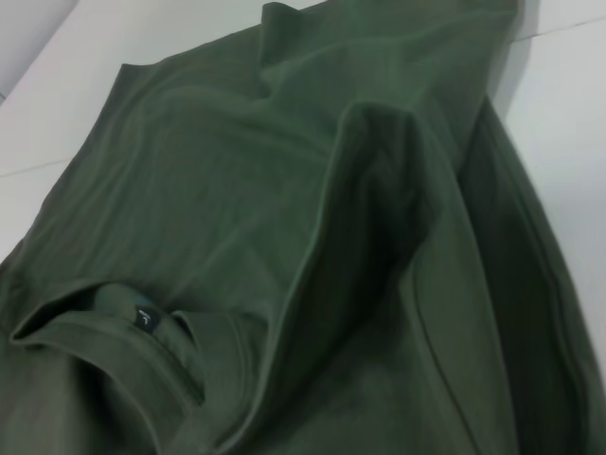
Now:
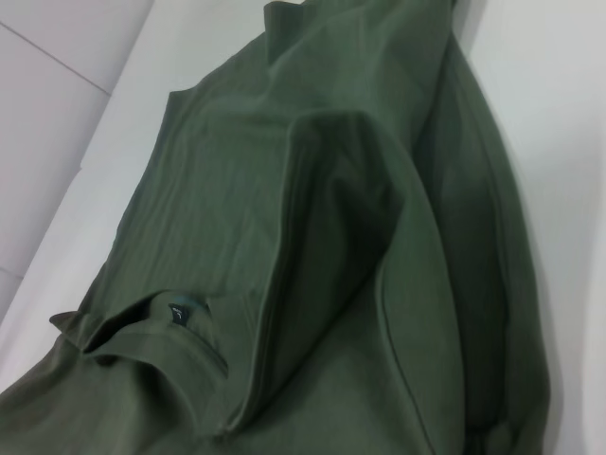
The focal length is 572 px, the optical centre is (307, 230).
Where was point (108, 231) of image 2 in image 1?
out of view
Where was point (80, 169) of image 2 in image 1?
out of view
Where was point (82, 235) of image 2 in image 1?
out of view
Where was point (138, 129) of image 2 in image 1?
[26, 179]
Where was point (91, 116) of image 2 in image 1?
out of view
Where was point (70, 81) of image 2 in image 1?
out of view
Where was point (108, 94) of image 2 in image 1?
[4, 94]
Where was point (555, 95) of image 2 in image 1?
out of view
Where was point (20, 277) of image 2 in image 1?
out of view
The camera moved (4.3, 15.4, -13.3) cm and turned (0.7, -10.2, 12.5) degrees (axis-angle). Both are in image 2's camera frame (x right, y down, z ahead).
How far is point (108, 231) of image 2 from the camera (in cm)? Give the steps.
Match in image 1: out of view, so can't triangulate
Depth by eye: about 71.3 cm
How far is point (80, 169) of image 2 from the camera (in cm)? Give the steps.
Match in image 1: out of view, so can't triangulate
Depth by eye: about 108.3 cm
